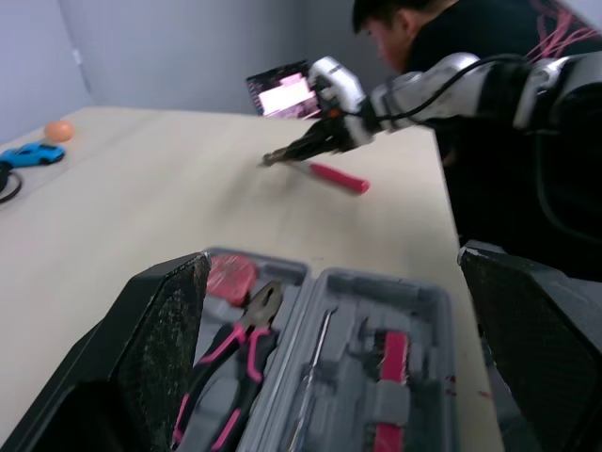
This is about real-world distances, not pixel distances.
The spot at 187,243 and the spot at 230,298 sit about 11.7 cm from each other.
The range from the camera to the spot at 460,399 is 26.4 cm.
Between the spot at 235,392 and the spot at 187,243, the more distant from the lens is the spot at 187,243.
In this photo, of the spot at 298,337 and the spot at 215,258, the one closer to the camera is the spot at 298,337.
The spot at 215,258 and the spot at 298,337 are 12.4 cm apart.
